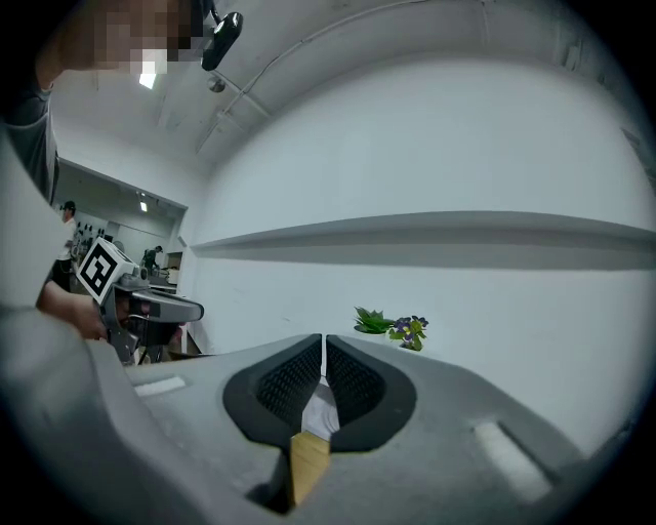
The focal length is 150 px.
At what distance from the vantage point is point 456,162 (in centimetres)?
40.1

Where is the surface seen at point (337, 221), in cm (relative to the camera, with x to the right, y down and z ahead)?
(4.1, -16.0, 62.5)

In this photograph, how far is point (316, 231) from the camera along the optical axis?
30.73 inches

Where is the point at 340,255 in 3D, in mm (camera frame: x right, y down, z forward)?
(65, -25, 760)

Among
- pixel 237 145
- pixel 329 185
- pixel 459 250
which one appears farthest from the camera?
pixel 237 145

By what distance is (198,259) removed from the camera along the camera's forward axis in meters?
2.012

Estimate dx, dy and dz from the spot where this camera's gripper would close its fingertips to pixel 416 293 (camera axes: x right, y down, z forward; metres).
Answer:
(0.354, 0.076, 0.445)

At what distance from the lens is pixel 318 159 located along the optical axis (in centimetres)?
75.2

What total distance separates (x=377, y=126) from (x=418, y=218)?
0.525 meters

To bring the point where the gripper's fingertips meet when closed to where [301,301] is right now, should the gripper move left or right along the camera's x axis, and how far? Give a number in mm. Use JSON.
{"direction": "left", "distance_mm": 135}

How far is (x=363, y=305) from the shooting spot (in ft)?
2.145

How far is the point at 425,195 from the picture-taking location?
44.7 cm

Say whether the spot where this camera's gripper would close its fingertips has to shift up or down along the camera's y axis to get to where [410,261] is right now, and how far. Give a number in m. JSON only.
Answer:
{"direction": "up", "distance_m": 0.049}

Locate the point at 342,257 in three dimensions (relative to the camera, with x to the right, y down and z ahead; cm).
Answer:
(7.4, -1.5, 75.0)

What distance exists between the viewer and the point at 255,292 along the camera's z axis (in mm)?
1056

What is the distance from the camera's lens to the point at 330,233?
2.584ft

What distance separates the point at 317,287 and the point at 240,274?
805mm

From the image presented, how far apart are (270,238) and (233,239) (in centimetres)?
42.9

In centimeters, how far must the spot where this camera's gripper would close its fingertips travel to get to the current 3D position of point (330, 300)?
64.9

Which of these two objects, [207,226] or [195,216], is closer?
[207,226]

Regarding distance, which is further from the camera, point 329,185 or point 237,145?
point 237,145

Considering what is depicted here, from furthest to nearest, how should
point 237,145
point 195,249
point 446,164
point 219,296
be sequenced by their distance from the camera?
point 195,249, point 237,145, point 219,296, point 446,164

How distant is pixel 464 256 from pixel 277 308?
99.2 centimetres

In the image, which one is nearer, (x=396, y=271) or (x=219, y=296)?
(x=396, y=271)

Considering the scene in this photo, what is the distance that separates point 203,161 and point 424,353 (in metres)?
3.697

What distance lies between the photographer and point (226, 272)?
4.513 ft

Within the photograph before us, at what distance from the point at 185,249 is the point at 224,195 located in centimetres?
138.5
